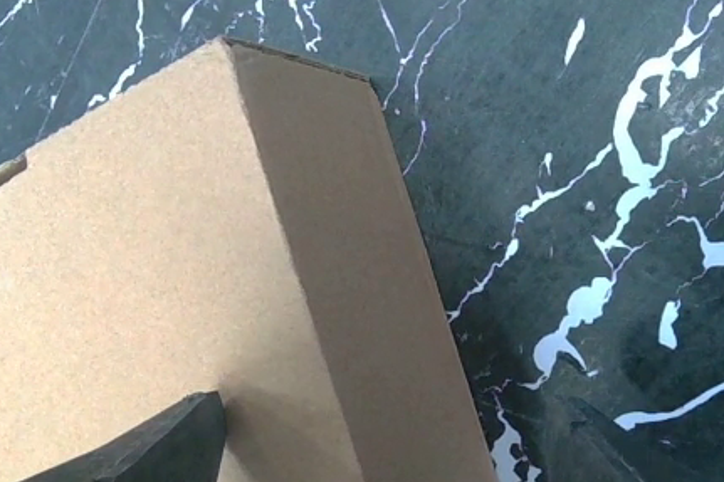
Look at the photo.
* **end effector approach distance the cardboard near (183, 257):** 22 mm
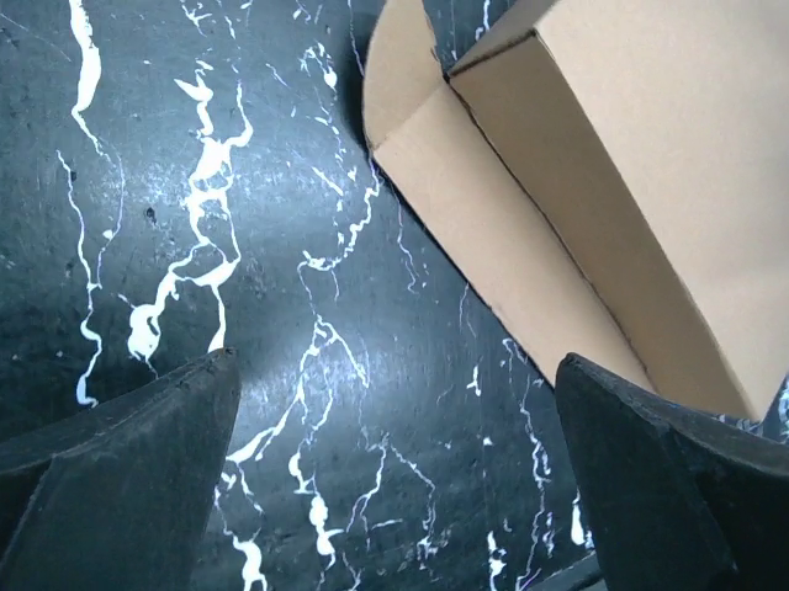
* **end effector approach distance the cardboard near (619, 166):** 112 mm
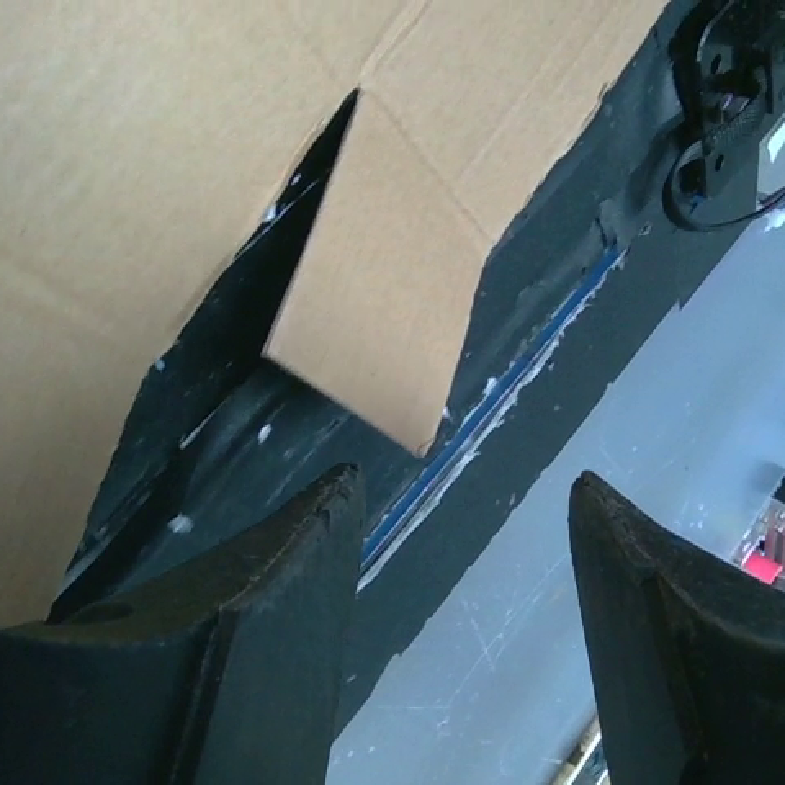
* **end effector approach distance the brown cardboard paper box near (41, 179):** 11 mm
